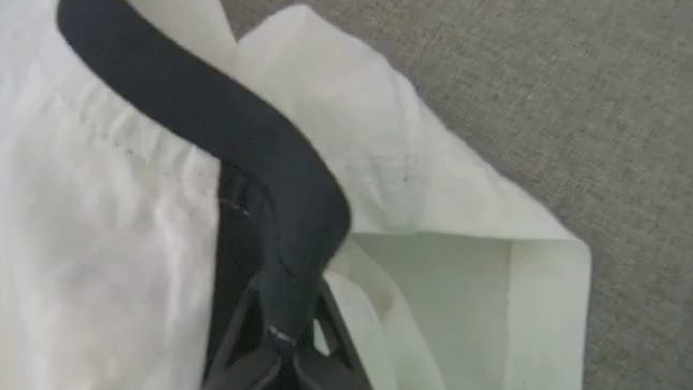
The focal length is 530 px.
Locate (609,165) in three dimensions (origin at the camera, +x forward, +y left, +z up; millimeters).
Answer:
(157, -72, 8)

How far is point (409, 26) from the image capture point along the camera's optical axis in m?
0.176

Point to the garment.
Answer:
(66, 264)

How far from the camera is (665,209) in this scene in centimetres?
15.2

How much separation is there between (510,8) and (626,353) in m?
0.107

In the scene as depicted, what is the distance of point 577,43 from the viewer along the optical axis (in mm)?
171

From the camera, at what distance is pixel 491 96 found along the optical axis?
0.166 m

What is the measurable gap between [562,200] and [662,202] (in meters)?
0.026

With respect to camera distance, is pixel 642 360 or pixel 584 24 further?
pixel 584 24

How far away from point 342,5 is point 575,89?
0.253 ft

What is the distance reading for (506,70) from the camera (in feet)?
0.553

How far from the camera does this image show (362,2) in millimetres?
181

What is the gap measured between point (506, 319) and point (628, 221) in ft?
0.139

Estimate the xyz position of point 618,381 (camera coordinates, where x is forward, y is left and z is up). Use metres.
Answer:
(0.139, -0.068, -0.047)

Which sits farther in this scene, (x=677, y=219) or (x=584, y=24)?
(x=584, y=24)

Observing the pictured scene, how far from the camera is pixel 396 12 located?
0.587ft

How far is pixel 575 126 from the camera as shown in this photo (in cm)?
16.1

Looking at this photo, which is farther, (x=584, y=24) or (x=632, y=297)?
(x=584, y=24)
